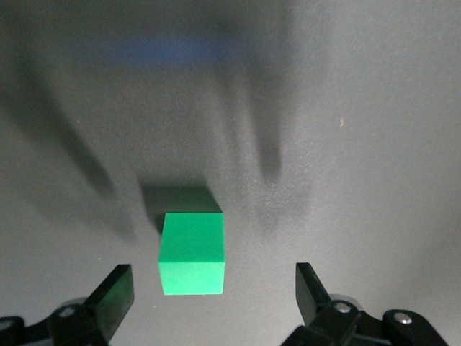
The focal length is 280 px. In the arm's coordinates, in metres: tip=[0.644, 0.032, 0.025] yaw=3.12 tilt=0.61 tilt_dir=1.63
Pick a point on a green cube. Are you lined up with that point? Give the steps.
Green cube: at (192, 256)
Going straight down, the gripper lands at: (215, 281)
Error right in the picture ≈ -0.011 m
Error up in the picture ≈ 0.026 m
Picture right, in the arm's axes = (cos(yaw), sin(yaw)) = (cos(3.12), sin(3.12)) = (-1.000, 0.022)
Picture up, in the arm's axes = (-sin(yaw), cos(yaw)) = (-0.022, -1.000)
Move = error right × picture right + error up × picture up = -0.011 × (-1.000, 0.022) + 0.026 × (-0.022, -1.000) = (0.010, -0.026) m
Target = tip + move = (0.644, 0.032) + (0.010, -0.026) = (0.654, 0.006) m
Distance to move = √(0.010² + (-0.026)²) = 0.028 m
Lined up (within 0.02 m)? 0.028 ≥ 0.02, so no
